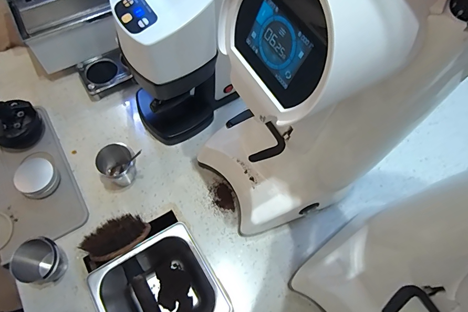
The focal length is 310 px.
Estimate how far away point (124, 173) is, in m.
0.509
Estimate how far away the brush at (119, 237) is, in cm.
47.8
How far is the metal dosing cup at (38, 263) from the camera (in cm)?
45.3
